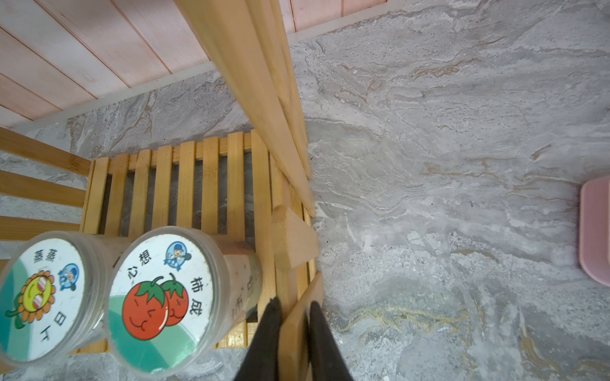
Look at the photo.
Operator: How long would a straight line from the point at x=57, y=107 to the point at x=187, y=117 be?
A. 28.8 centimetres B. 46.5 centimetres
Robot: A
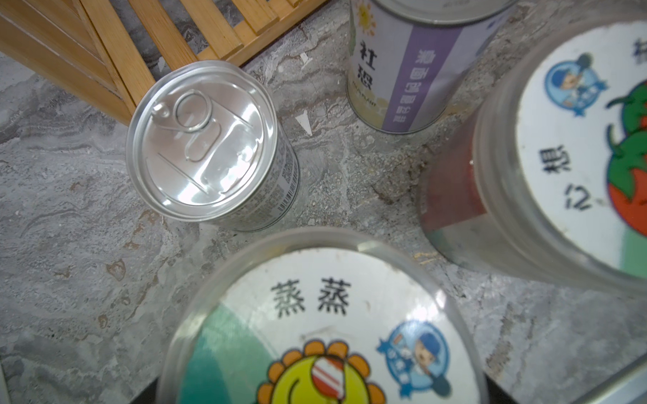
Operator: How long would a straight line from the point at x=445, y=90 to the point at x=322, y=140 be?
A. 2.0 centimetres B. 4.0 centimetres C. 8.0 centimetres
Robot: C
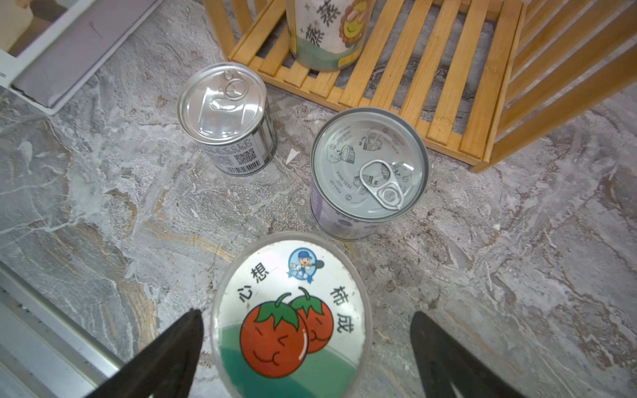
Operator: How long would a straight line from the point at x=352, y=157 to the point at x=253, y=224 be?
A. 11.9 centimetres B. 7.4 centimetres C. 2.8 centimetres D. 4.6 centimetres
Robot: A
